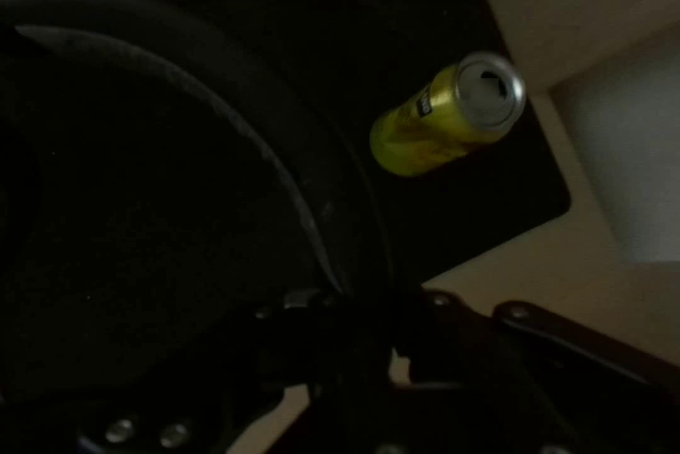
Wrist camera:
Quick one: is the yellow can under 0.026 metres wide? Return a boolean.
False
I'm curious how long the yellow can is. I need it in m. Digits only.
0.135
